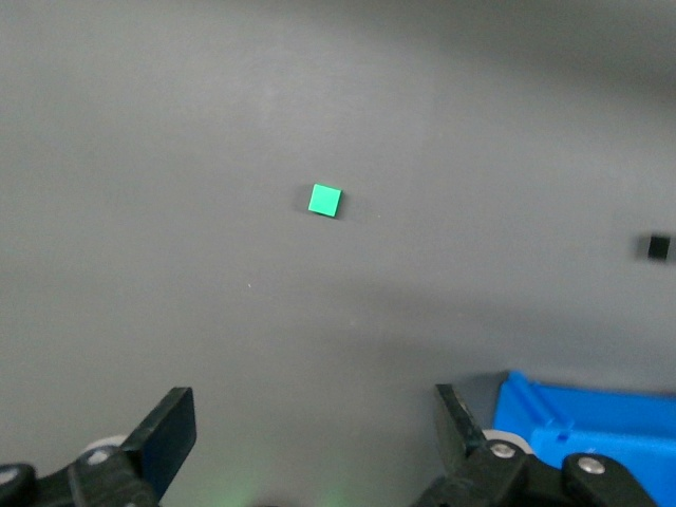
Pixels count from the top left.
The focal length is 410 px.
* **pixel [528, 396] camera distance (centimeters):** 53.7
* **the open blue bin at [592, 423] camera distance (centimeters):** 50.8
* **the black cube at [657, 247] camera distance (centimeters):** 55.9
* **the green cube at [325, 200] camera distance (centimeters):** 53.6
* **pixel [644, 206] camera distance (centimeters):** 55.5
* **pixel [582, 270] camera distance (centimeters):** 57.7
